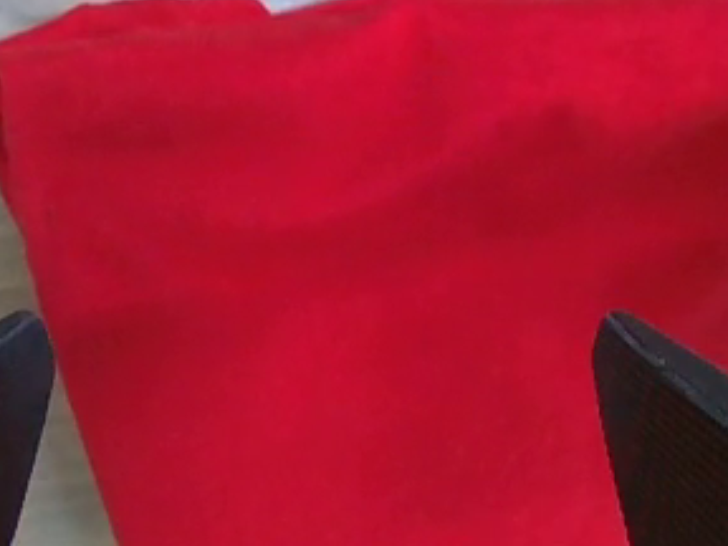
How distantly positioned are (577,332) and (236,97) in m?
0.122

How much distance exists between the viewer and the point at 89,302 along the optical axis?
0.203 meters

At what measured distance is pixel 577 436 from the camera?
0.908 ft

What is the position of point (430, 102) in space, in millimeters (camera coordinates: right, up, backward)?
(15, 39, -222)

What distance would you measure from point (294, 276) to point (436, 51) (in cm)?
6.1

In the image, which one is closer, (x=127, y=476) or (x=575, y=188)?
(x=127, y=476)

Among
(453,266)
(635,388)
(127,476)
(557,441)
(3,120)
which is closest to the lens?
(635,388)

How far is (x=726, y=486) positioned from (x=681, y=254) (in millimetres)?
190

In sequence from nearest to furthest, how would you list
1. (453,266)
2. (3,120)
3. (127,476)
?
(3,120) < (127,476) < (453,266)

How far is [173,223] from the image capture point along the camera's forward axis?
20.8 centimetres

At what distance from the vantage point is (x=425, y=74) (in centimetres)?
21.9

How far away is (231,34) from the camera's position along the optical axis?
0.671ft

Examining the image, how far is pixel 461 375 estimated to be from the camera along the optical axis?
26.1 cm

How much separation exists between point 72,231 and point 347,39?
7.0 centimetres

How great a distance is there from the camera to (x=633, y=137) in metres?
0.240

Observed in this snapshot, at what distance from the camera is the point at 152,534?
224mm

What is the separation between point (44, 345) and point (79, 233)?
5.3 cm

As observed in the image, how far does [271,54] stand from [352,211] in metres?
0.043

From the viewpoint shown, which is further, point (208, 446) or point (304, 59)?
point (208, 446)

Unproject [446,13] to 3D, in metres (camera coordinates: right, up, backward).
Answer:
(0.018, 0.058, -0.218)

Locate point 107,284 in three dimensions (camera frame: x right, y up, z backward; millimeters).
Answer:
(-53, -2, -204)

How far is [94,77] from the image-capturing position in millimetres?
189

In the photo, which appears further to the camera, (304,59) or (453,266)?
(453,266)
